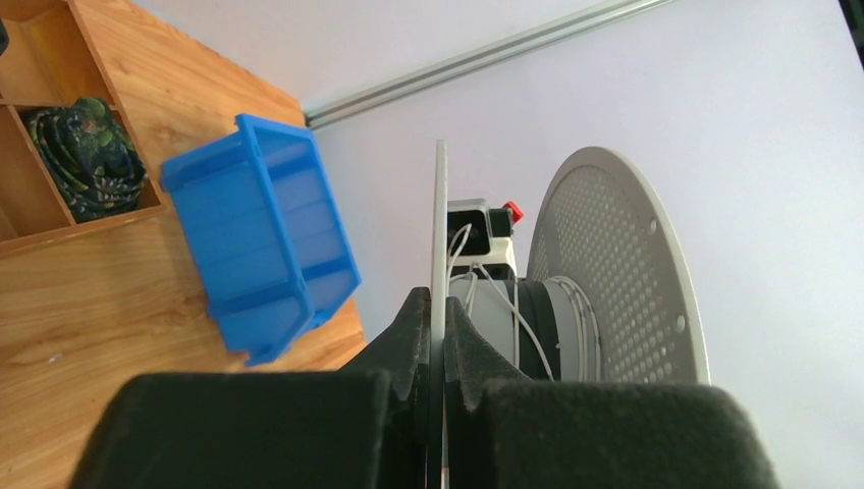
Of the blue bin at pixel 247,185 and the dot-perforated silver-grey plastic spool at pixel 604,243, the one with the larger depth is the blue bin.
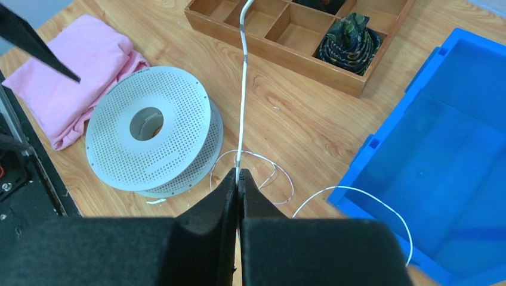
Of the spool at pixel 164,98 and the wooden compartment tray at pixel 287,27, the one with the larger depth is the wooden compartment tray.
